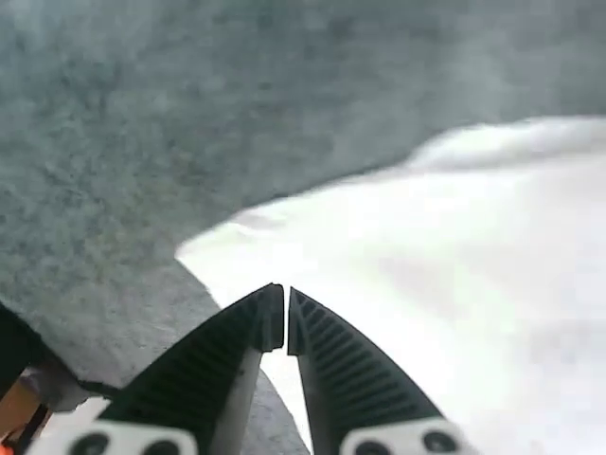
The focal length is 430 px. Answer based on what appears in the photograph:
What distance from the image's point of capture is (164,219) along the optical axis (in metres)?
0.165

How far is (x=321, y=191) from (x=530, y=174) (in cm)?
6.8

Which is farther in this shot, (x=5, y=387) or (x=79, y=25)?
(x=5, y=387)

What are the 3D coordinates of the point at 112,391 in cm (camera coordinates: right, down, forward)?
(-11.4, 9.4, 24.4)

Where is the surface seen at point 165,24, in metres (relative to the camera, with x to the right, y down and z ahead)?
(-0.041, -0.057, 0.120)

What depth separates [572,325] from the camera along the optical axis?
0.177 m

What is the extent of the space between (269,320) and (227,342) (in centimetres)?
1.7

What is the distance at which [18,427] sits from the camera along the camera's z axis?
0.855 ft

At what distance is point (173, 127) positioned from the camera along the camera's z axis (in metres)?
0.140

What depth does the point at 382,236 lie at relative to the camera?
0.159 m

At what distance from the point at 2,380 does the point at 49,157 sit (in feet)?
0.407

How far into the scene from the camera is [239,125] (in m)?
0.138

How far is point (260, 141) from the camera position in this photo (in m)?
0.140

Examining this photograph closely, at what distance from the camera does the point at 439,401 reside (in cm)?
21.8

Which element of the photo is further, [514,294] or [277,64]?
[514,294]

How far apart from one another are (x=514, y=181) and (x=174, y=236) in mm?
126

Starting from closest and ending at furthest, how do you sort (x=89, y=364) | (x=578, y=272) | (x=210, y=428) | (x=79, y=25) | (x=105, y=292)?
(x=210, y=428) → (x=79, y=25) → (x=578, y=272) → (x=105, y=292) → (x=89, y=364)

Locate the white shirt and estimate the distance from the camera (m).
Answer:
[454, 265], 0.164 m
